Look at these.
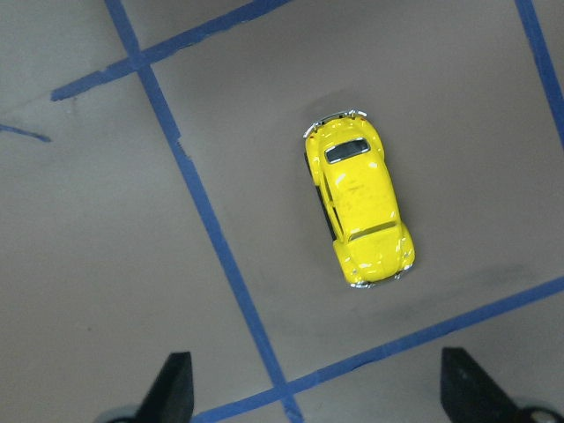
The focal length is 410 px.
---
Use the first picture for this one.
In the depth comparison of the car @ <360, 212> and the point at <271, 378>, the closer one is the car @ <360, 212>.
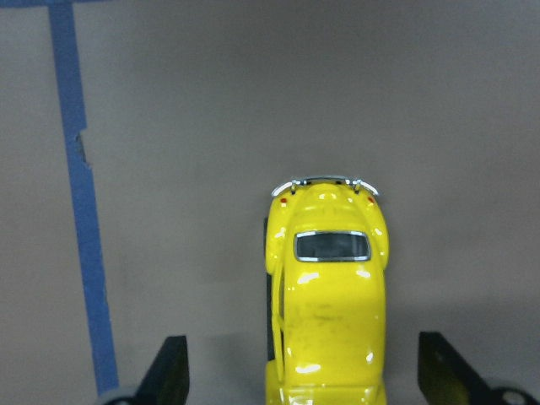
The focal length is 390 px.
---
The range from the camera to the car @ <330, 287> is 5.3 inches.
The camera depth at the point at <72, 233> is 6.6 inches.
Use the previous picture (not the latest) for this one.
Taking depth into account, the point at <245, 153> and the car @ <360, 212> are 3.4 inches apart.
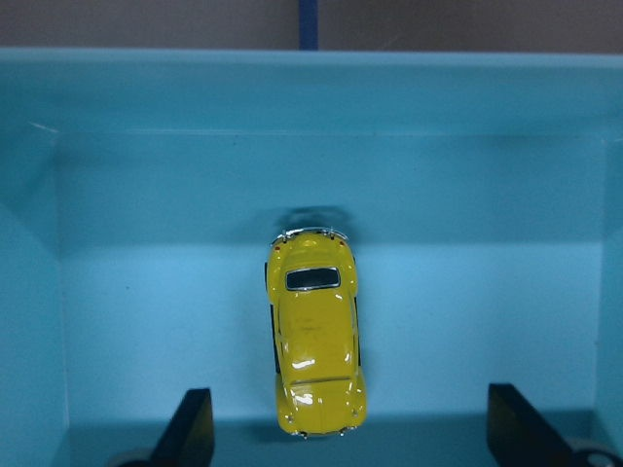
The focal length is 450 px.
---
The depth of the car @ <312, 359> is 8.3 inches.
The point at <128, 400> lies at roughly 9.5 inches from the camera.
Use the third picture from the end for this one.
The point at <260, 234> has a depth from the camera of 11.0 inches.
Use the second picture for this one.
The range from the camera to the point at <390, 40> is 6.3 inches.
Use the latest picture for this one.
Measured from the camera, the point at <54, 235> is 9.2 inches away.
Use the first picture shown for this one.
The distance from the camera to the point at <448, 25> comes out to 10.2 inches.
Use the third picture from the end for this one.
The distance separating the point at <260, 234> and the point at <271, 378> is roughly 4.1 inches.
